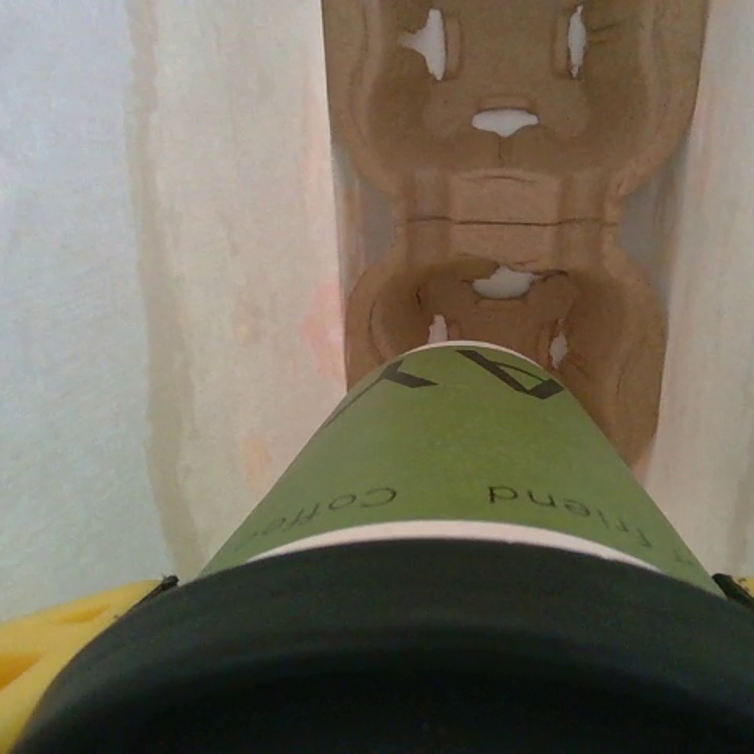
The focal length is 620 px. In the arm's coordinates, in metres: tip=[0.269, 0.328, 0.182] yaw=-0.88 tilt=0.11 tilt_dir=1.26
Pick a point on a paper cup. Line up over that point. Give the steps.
Paper cup: pixel (456, 448)
Going straight down, the gripper lands at: (463, 312)
Offset right in the image ≈ 0.002 m
Offset up in the image ≈ 0.023 m (as if seen from straight overhead; perspective puts the point's pixel below the landing spot)
Image right, in the arm's axes = (cos(yaw), sin(yaw)) = (cos(-0.88), sin(-0.88)) = (0.637, -0.771)
Image up, in the arm's axes = (-sin(yaw), cos(yaw)) = (0.771, 0.637)
Move = offset right × image right + offset up × image up = 0.002 × (0.637, -0.771) + 0.023 × (0.771, 0.637) = (0.019, 0.013) m
New position = tip + move = (0.269, 0.328) + (0.019, 0.013) = (0.288, 0.341) m
Length of the move = √(0.019² + 0.013²) = 0.023 m
Lined up before moving (within 0.02 m)? 0.023 ≥ 0.02, so no
